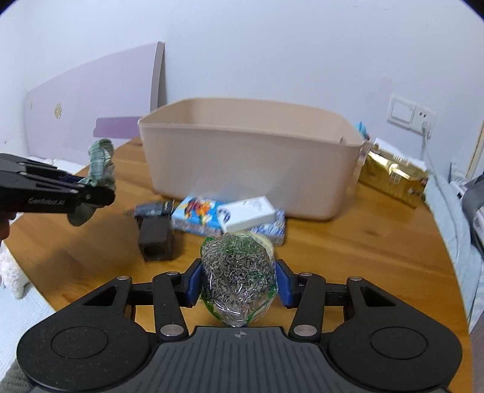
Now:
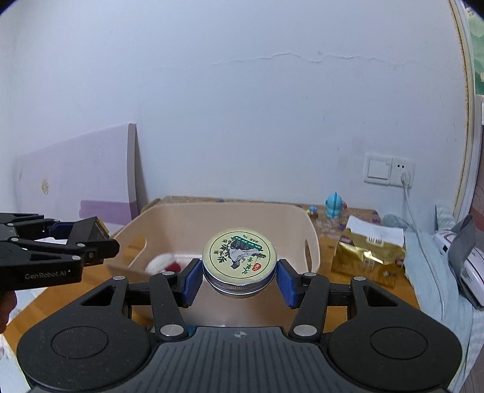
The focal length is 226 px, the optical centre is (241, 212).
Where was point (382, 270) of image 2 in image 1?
[407, 186]
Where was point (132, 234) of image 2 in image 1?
[166, 118]
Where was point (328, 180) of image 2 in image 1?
[353, 112]
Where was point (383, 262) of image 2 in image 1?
[409, 178]
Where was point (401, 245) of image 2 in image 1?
[424, 170]
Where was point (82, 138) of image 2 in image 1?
[104, 59]
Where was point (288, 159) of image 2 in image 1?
[317, 86]
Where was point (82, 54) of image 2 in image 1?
out of view
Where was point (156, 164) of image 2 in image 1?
[182, 81]
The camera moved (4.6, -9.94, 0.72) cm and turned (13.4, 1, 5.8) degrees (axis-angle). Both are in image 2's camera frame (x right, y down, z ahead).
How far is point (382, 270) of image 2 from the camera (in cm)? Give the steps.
In image 1: (407, 186)
Lens distortion: too large to triangulate
Depth ≈ 32.6 cm
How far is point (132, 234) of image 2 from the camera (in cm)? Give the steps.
In image 1: (166, 118)
Lens distortion: too large to triangulate
Depth ≈ 35.8 cm
